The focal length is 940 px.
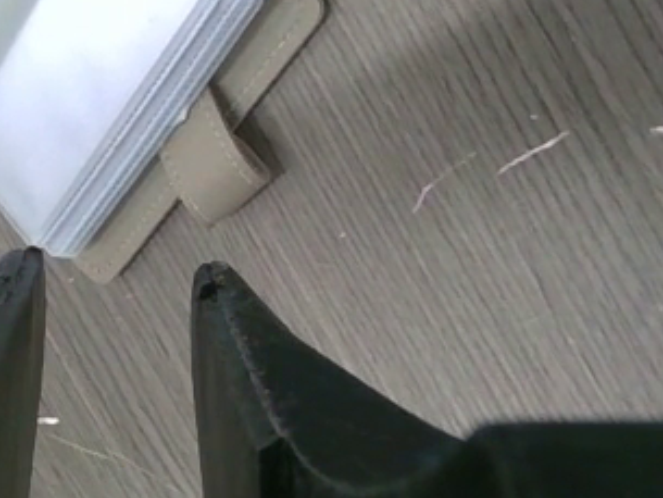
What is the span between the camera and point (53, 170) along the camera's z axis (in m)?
0.23

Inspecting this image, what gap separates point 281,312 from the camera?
249 mm

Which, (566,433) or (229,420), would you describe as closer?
(566,433)

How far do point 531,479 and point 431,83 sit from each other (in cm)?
18.3

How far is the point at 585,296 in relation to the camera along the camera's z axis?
22.4cm

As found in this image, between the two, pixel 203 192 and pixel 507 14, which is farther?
pixel 203 192

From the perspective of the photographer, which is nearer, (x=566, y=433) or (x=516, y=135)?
(x=566, y=433)

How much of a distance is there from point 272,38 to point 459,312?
0.256 feet

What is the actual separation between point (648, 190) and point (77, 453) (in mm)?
184

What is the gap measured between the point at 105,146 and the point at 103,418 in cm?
9.9

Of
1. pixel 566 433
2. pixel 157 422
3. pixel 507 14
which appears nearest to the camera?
pixel 566 433

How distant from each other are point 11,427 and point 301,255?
139 mm

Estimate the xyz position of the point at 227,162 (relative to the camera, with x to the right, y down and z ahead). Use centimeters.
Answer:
(-2.5, -2.1, 22.2)

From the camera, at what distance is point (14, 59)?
22.7cm

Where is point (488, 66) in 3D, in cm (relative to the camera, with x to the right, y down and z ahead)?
(3.2, -3.9, 20.9)

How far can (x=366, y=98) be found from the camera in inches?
8.65

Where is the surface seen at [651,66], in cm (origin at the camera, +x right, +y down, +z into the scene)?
(6.2, -3.7, 20.0)

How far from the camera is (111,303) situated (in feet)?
0.87

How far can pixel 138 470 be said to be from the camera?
0.29 meters

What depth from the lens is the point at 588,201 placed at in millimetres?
215

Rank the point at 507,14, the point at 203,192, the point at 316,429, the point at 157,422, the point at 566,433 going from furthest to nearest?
1. the point at 157,422
2. the point at 203,192
3. the point at 507,14
4. the point at 316,429
5. the point at 566,433

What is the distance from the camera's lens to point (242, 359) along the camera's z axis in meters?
0.10

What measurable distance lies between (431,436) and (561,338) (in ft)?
0.49
